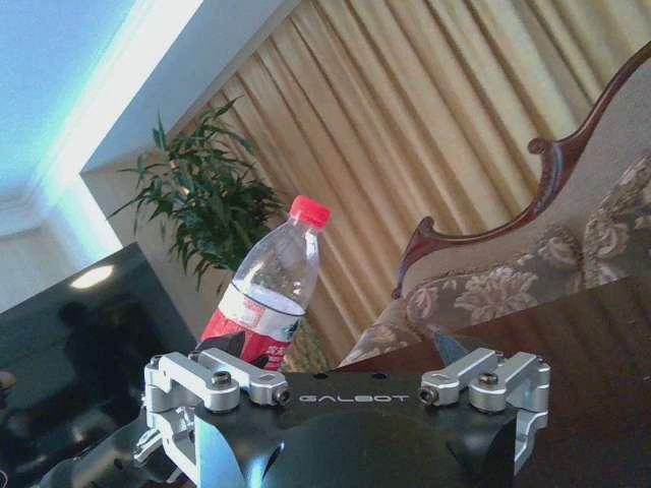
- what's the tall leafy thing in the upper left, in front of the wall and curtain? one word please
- plant
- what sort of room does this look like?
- it looks like a living room or sitting area.
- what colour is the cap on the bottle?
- the cap is red.
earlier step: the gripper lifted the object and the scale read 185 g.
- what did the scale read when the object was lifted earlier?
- 185 g
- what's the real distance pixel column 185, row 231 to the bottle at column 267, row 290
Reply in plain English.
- About 207 centimeters apart.
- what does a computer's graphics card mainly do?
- it handles drawing images and video for the screen.
